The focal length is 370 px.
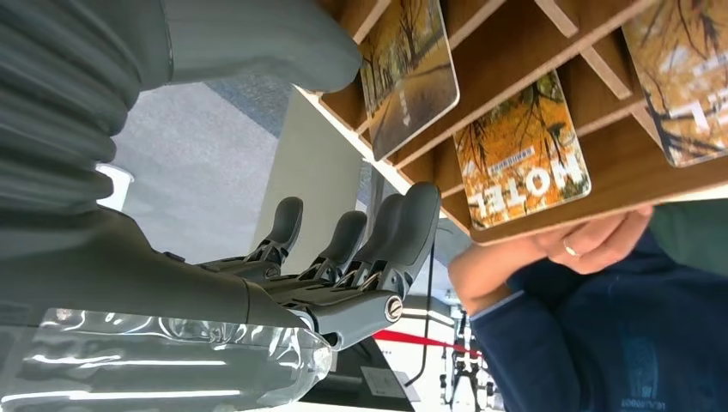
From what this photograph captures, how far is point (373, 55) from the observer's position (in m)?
0.141

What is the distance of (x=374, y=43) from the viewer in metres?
0.140

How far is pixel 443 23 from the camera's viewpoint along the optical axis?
107 mm
